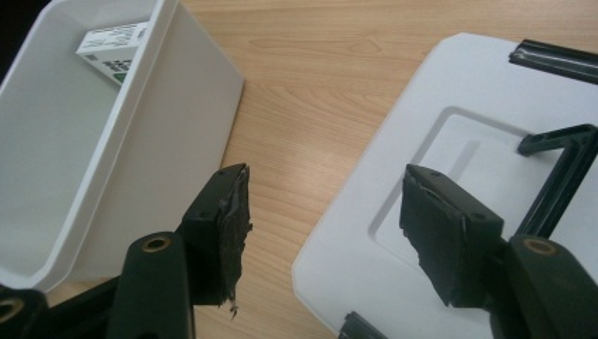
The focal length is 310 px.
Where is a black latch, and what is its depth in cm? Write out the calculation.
Location: (557, 60)
Edges: (552, 72), (558, 47)
Size in pixels = sqrt((558 - 552)**2 + (72 - 47)**2) = 26 px
Physical size ~ 1.7 cm
Depth = focal length * physical size / size in pixels = 310 * 1.7 / 26 = 20.3 cm
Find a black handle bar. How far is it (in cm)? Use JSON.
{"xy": [563, 163], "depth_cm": 14.9}
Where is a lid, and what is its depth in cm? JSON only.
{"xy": [423, 120], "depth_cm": 22.0}
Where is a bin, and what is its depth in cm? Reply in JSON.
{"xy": [106, 141], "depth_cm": 18.8}
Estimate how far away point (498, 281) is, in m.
0.067
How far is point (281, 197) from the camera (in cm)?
27.3
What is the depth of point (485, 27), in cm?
25.4
